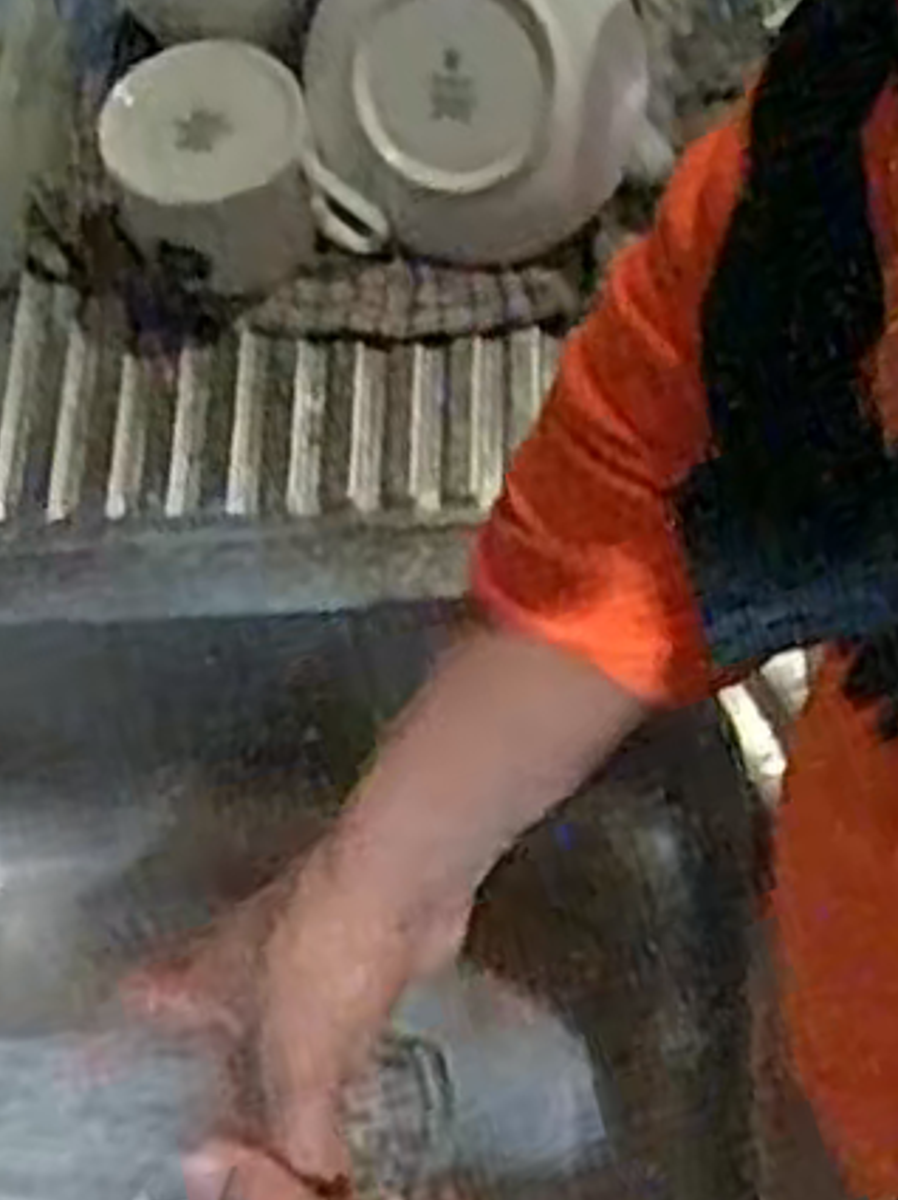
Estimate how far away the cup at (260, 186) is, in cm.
76.6
